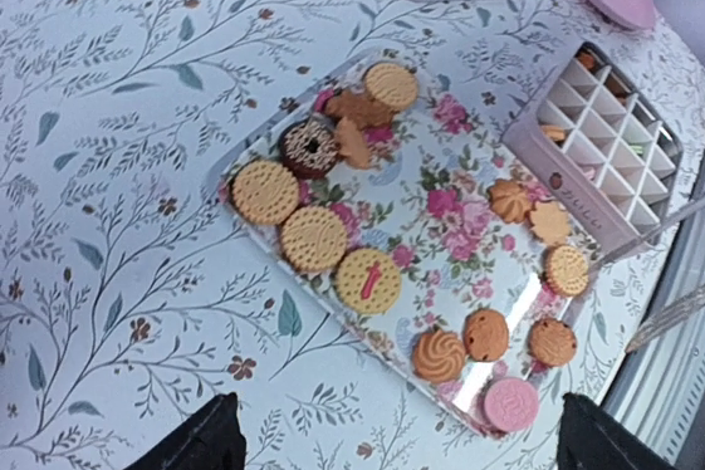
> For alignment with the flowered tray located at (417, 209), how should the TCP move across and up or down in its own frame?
The alignment correction needed for the flowered tray located at (417, 209) in the end effector's frame is 0.014 m right and 0.064 m down.
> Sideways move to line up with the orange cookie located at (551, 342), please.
0.126 m right, more or less.
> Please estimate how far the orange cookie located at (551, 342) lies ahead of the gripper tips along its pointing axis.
Looks like 0.186 m.
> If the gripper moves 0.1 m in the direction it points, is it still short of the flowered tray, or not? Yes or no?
Yes
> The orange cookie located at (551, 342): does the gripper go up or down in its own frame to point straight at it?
To aim directly at the orange cookie located at (551, 342), the end effector must shift, in its own frame, down.
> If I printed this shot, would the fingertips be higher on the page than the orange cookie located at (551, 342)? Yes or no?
No.
